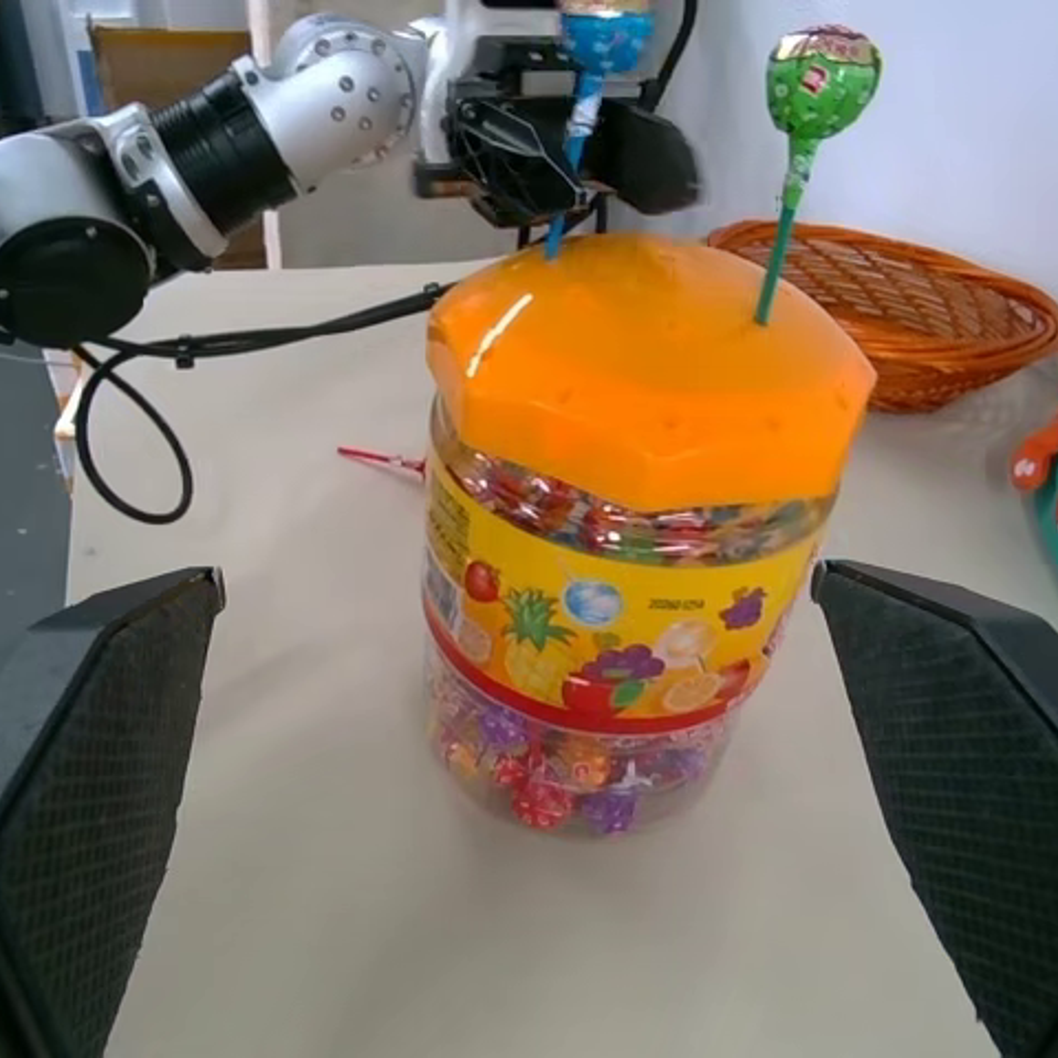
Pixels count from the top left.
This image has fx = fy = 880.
Input: Suppose the green lollipop gets towed away from the jar. Which side of the green lollipop is at the back, right or left?
A) right B) left
Output: B)
Input: If the green lollipop had been mistakenly moved to exactly where the jar is, which way would it need to go back in the image, right or left?
A) left B) right
Output: B)
Input: In pixel coordinates where y counts downward from the top row, which of the jar or the green lollipop has the smaller y value?
A) the jar B) the green lollipop
Output: B)
